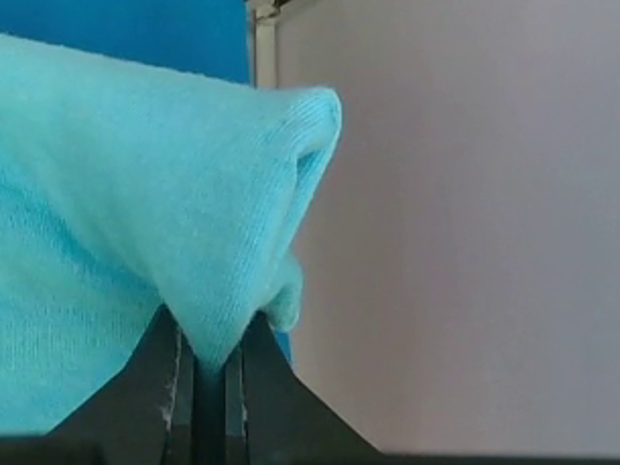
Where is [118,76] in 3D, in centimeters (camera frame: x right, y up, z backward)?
(-3.6, 2.9, -14.5)

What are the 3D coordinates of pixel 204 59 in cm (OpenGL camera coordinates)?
(-3.1, 5.0, -22.9)

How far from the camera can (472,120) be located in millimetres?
267

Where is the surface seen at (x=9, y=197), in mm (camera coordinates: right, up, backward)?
(-60, 7, -153)

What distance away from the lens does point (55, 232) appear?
0.151m

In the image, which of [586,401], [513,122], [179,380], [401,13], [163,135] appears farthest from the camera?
[401,13]

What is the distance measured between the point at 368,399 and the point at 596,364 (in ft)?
0.365

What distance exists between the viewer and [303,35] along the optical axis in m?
0.352

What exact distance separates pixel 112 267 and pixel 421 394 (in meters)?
0.172

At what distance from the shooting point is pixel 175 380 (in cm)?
10.3

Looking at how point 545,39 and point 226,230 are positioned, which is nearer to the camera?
point 226,230

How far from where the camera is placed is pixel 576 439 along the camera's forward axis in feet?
0.768

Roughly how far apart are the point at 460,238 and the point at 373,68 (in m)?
0.080

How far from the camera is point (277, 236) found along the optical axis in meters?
0.119

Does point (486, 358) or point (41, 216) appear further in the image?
point (486, 358)

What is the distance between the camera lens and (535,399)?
0.247m

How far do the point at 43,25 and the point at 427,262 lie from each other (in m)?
0.153

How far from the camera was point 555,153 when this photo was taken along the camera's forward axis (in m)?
0.238

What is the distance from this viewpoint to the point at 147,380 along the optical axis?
0.101 metres

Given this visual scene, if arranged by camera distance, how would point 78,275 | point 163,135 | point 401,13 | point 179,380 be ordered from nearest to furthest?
point 179,380 → point 163,135 → point 78,275 → point 401,13

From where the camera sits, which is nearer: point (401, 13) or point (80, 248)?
point (80, 248)

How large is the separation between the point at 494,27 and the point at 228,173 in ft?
0.530

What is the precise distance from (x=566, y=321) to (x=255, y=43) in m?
0.193
